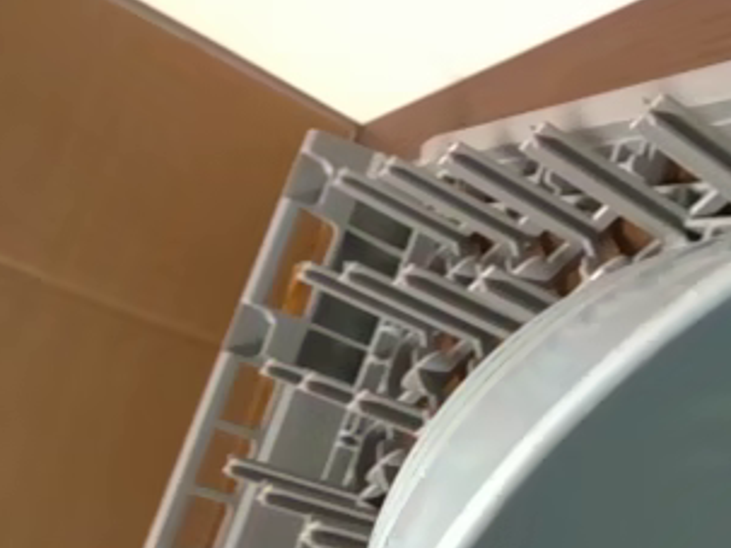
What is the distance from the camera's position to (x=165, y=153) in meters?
0.613

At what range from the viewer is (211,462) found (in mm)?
441

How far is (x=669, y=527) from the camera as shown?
0.114m

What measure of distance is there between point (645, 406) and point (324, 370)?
1.157 ft

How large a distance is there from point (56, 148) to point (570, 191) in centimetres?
38.6

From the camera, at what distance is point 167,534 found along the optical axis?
0.424 metres

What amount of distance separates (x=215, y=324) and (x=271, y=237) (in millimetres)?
194

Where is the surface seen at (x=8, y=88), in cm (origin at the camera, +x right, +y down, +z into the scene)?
(-25.3, -13.1, 56.2)

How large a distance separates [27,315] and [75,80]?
0.175m

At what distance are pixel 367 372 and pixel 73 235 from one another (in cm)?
26.5

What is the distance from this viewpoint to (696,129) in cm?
22.6

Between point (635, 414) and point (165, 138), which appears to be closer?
point (635, 414)

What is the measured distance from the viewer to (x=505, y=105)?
0.492 m

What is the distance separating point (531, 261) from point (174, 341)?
1.122ft

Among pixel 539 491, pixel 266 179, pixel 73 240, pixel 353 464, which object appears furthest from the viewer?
pixel 266 179

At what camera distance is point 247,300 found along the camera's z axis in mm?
449

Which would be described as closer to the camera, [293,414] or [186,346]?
[293,414]

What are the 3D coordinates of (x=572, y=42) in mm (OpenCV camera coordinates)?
(117, -130, 455)

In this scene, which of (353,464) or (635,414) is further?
(353,464)

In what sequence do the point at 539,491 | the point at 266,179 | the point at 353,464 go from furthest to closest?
the point at 266,179
the point at 353,464
the point at 539,491

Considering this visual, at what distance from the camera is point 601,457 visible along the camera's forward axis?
10.8 cm

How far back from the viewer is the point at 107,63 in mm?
596

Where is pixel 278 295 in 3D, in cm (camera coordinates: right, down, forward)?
(-5.2, 1.4, 47.1)
